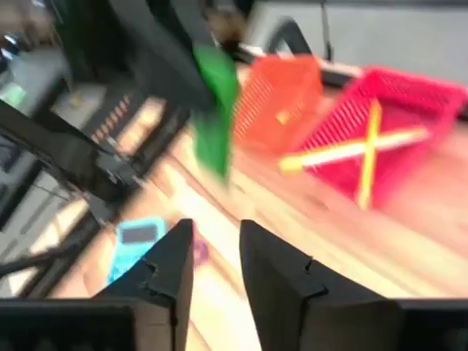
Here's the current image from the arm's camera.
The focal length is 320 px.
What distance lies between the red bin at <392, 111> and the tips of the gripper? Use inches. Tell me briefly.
The red bin at <392, 111> lies roughly 15.2 in from the fingertips.

